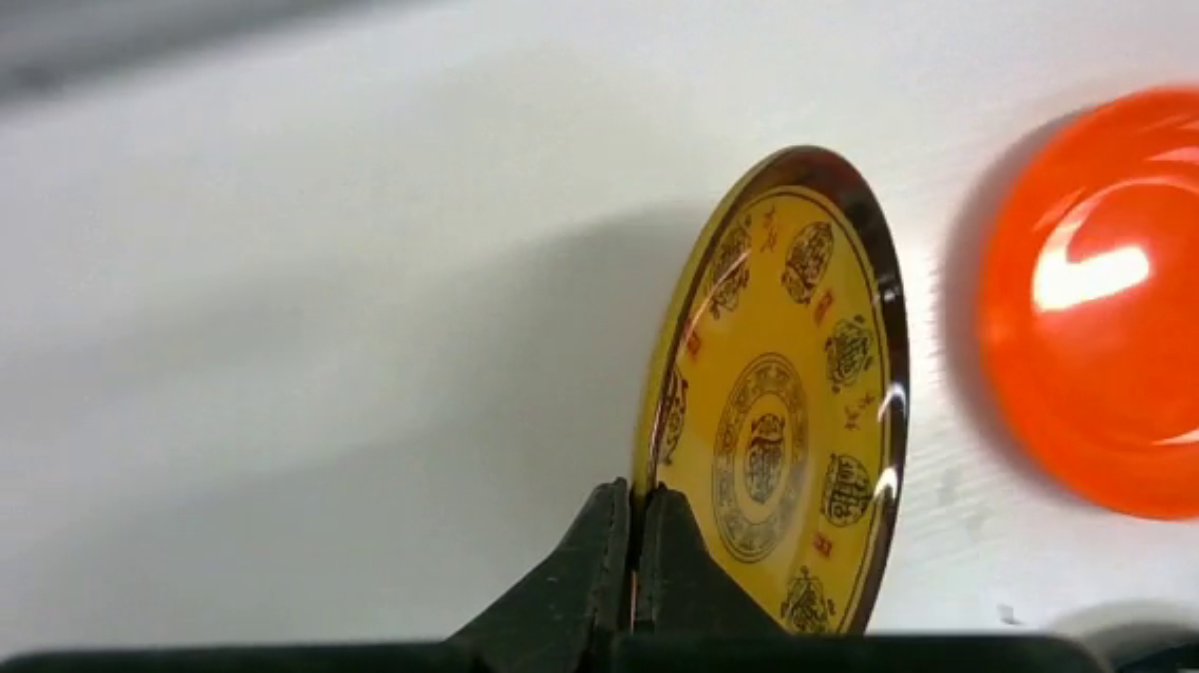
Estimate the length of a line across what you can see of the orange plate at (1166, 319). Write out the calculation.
Real span ≈ 15.5 cm
Edge pixels: (1164, 89), (1164, 517)
Span in pixels = 517 - 89 = 428 px
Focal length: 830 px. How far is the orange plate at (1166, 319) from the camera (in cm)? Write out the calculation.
Distance from the camera = focal length * real span / span in pixels = 830 * 15.5 / 428 = 30.1 cm
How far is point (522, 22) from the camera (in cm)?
28.6
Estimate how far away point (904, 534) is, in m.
0.308
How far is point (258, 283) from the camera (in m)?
0.285
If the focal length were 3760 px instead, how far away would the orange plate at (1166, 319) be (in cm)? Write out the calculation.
Distance from the camera = focal length * real span / span in pixels = 3760 * 15.5 / 428 = 136.2 cm
